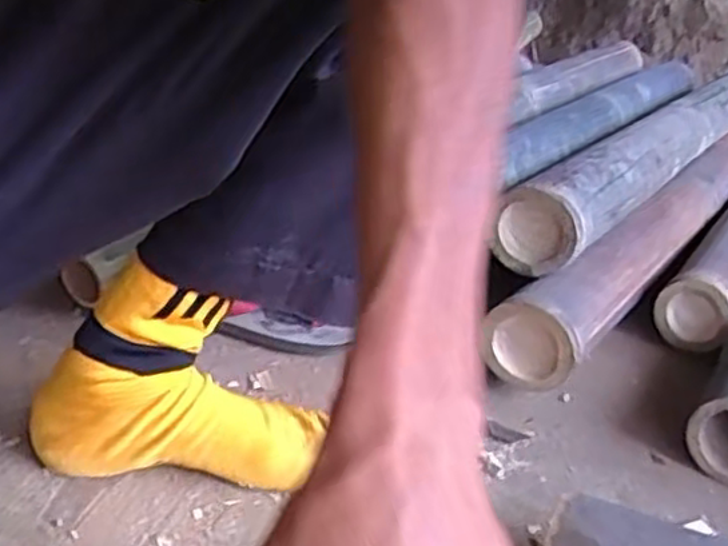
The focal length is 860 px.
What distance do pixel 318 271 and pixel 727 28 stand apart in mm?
1363

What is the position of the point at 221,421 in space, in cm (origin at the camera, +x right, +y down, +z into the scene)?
(-9.5, 9.9, 58.1)

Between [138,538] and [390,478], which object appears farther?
[138,538]

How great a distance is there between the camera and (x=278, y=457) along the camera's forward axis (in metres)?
0.588

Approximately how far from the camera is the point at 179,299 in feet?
1.762

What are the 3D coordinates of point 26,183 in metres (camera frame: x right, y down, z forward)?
(-0.163, -0.043, 0.428)

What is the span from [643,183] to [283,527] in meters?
0.696

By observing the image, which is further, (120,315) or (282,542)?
(120,315)

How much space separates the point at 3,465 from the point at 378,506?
1.398ft

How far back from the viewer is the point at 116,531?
21.53 inches

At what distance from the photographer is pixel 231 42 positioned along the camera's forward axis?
423 millimetres

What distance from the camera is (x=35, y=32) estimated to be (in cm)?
42.9

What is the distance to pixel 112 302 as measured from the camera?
0.543 metres

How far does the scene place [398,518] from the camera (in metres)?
0.244

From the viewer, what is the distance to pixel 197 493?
0.584m

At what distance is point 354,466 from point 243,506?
35.1 centimetres

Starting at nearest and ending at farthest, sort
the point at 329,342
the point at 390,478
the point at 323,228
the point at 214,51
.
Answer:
1. the point at 390,478
2. the point at 214,51
3. the point at 323,228
4. the point at 329,342

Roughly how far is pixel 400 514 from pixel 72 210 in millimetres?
264

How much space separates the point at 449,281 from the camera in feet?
0.919

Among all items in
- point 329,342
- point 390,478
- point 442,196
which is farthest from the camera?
point 329,342

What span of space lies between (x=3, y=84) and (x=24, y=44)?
2.2cm

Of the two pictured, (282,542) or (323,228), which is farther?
(323,228)

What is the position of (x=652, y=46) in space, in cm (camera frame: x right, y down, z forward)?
(54.6, -43.0, 160.2)
